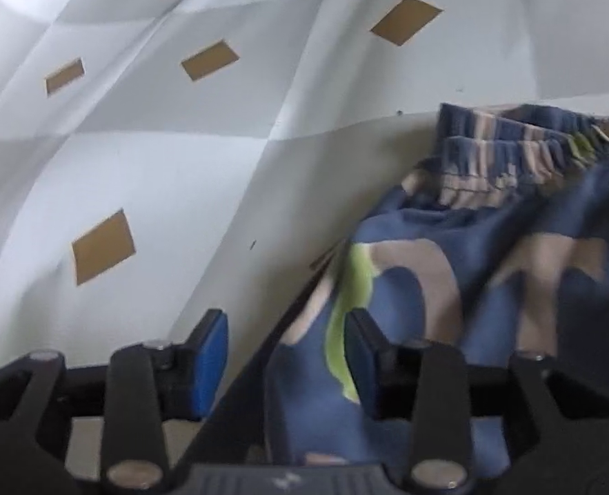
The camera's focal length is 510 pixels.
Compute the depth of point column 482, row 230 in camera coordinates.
0.199m.
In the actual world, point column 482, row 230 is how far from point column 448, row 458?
0.150m.
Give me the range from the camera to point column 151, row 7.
0.498m.
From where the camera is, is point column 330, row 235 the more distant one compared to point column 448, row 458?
Yes.
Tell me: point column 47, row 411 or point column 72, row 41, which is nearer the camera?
Point column 47, row 411.
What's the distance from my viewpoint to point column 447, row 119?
0.230m.
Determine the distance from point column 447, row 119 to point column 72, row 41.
0.449m.
